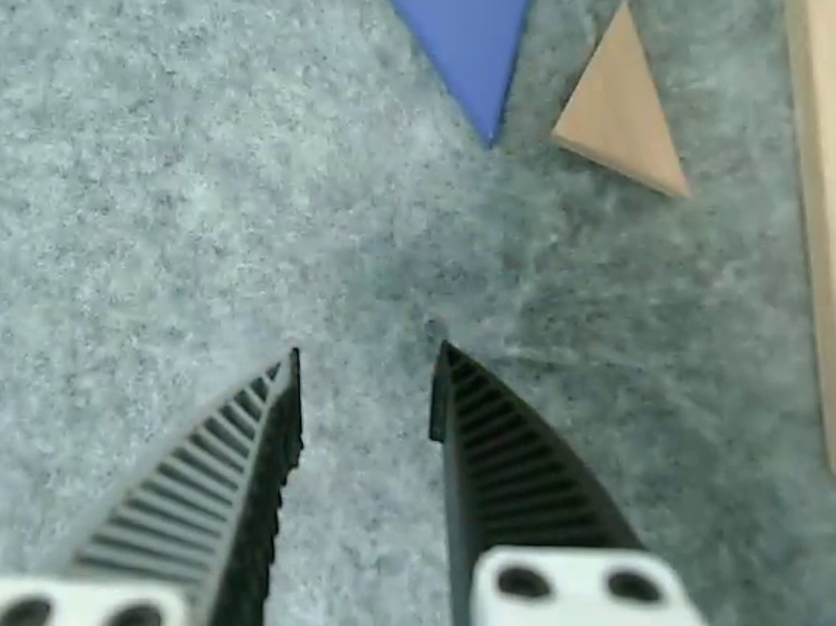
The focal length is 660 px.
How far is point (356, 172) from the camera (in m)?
0.158
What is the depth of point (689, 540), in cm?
14.7
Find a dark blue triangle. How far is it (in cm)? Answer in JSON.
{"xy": [465, 0], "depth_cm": 14.8}
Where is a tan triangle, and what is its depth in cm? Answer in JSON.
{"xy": [625, 107], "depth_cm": 14.4}
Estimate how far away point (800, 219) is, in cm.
14.6
